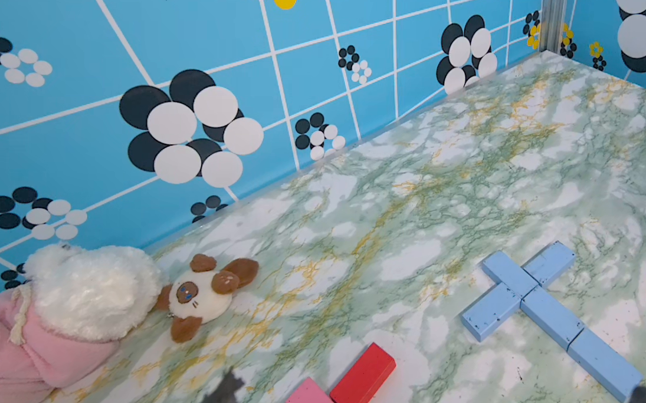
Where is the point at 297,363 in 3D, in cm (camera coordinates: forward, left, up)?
(43.8, 2.0, -15.7)

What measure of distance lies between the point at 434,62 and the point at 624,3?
39.2 cm

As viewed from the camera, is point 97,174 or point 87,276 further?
point 97,174

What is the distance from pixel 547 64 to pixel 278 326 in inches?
27.58

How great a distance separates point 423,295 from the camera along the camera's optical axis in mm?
447

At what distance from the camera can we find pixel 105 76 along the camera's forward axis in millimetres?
538

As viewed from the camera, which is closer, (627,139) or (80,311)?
(80,311)

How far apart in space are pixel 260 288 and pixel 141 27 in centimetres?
32.1

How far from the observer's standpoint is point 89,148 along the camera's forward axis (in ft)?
1.875

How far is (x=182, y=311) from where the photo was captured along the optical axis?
487 millimetres

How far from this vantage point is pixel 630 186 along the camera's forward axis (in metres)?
0.466

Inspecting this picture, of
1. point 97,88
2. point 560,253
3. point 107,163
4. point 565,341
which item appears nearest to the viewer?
point 565,341

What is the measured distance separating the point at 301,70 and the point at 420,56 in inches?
9.20

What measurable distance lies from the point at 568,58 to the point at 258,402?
0.805 m

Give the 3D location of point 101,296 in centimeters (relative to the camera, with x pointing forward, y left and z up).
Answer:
(43.6, 19.4, -8.1)

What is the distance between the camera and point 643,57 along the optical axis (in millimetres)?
652

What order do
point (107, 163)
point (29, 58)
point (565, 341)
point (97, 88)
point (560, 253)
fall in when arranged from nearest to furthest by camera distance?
point (565, 341) → point (560, 253) → point (29, 58) → point (97, 88) → point (107, 163)

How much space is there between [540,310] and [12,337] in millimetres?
474

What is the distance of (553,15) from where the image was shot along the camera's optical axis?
0.780m

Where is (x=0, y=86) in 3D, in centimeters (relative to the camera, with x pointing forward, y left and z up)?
(50.6, 32.0, 11.3)

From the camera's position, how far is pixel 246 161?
0.669 meters

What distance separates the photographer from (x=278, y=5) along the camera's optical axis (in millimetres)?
572

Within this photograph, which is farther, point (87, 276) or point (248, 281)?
point (248, 281)
